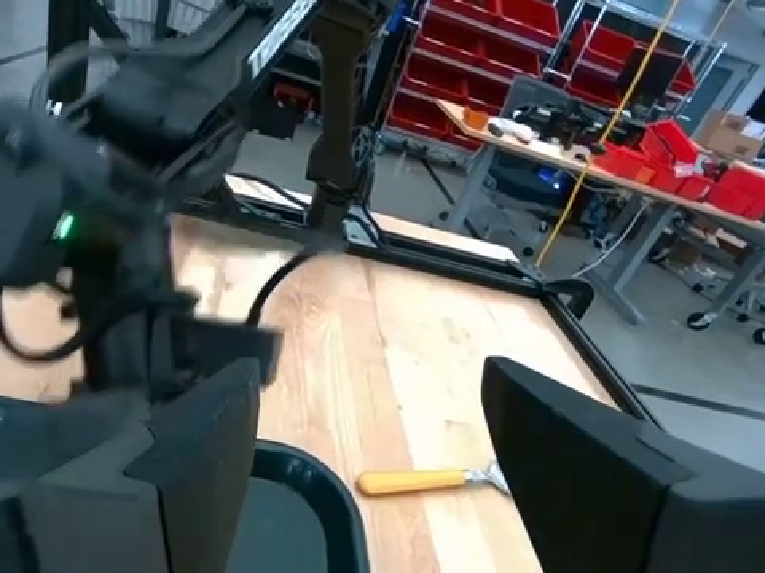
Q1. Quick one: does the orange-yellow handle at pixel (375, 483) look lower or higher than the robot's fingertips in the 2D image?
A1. lower

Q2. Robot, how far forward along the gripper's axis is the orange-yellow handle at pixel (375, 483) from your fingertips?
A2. roughly 22.5 centimeters

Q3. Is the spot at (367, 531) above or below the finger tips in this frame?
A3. below

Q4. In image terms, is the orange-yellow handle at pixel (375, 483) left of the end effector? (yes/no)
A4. no

